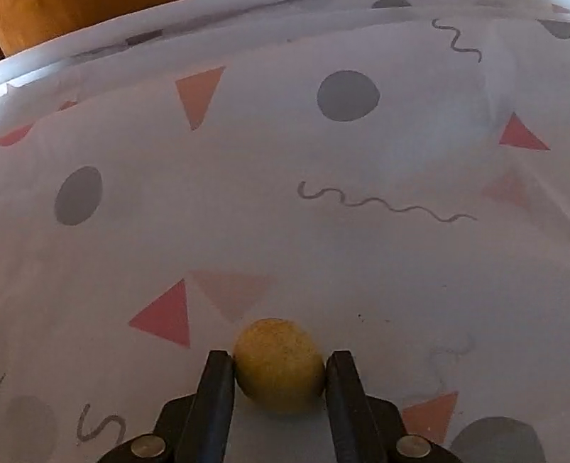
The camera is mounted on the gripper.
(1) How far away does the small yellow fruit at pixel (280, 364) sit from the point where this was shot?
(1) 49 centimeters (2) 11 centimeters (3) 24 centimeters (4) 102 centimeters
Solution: (2) 11 centimeters
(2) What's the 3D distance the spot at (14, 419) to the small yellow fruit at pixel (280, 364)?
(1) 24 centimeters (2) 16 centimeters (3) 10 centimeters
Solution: (3) 10 centimeters
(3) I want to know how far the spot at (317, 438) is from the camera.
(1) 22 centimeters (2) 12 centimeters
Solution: (2) 12 centimeters
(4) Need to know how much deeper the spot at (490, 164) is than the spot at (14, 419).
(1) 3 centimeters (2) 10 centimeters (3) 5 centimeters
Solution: (3) 5 centimeters
